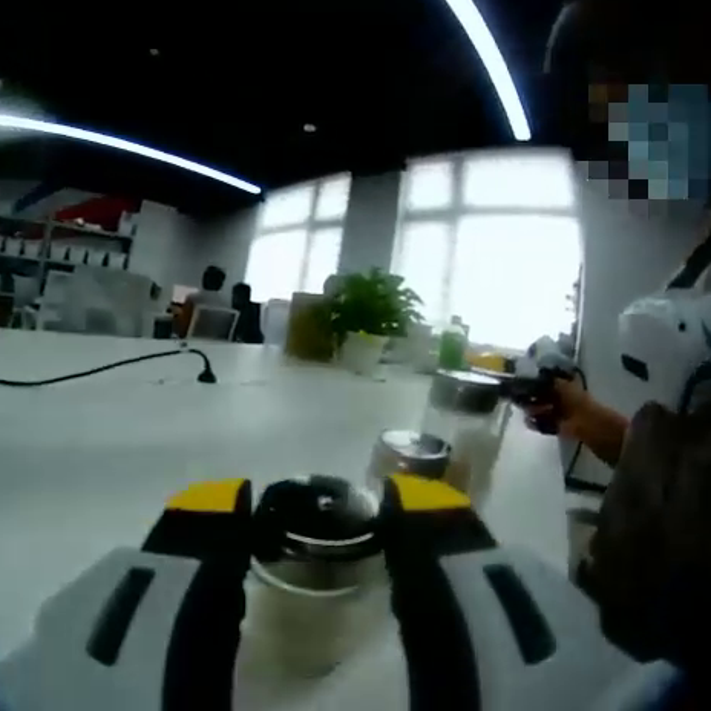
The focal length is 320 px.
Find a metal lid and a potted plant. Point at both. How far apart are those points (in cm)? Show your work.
Metal lid: at (472, 393), depth: about 21.3 cm
Potted plant: at (370, 304), depth: about 110.1 cm
Gap across the image: about 17.3 cm
Depth gap = 110.1 - 21.3 = 88.8 cm
Total distance = sqrt(gap across the image^2 + depth gap^2) = sqrt(17.3^2 + 88.8^2) = 90.5 cm
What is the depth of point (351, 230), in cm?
323.3
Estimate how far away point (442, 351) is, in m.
0.774
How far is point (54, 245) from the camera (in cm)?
325.8
